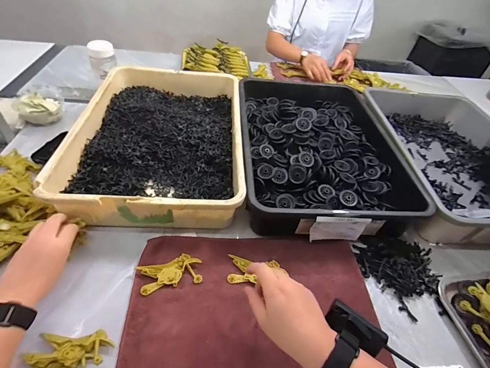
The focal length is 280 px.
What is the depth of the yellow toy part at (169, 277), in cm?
47.0
